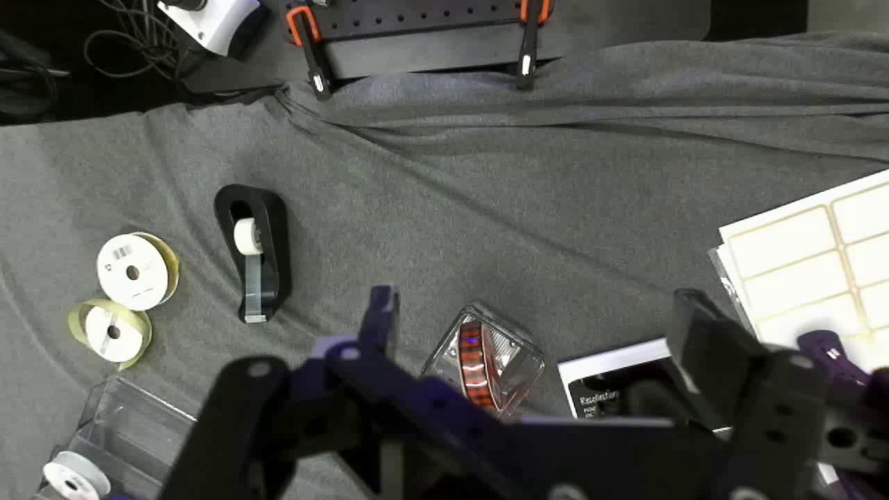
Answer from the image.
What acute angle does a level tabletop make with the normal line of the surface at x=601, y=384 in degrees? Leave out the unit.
84

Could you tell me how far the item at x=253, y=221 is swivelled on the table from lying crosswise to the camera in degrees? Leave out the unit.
81

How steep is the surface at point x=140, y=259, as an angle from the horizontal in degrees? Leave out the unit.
1

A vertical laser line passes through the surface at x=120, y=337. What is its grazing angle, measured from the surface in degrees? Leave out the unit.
87

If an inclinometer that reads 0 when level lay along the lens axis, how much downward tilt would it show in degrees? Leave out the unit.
77

